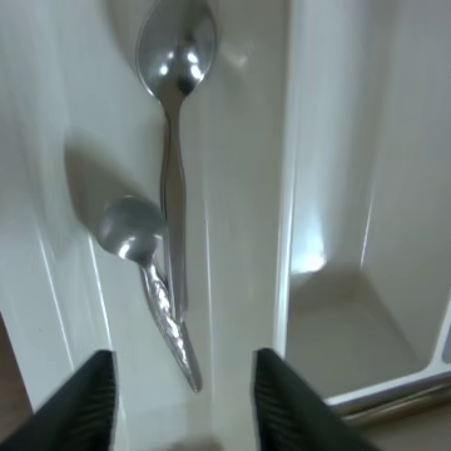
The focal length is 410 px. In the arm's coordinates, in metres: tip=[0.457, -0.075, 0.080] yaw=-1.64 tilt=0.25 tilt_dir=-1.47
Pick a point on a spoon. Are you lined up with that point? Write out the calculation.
Spoon: at (177, 44)
Spot straight below the gripper: (142, 244)
Gap right in the picture ≈ 0.014 m
Gap up in the picture ≈ 0.070 m
Picture right, in the arm's axes = (cos(yaw), sin(yaw)) = (cos(-1.64), sin(-1.64)) = (-0.069, -0.998)
Picture up, in the arm's axes = (-sin(yaw), cos(yaw)) = (0.998, -0.069)
Move = gap right × picture right + gap up × picture up = 0.014 × (-0.069, -0.998) + 0.070 × (0.998, -0.069) = (0.069, -0.019) m
Goal = tip + move = (0.457, -0.075) + (0.069, -0.019) = (0.526, -0.094) m
Distance to move = √(0.069² + (-0.019)²) = 0.072 m
Lined up (within 0.02 m)? 0.072 ≥ 0.02, so no
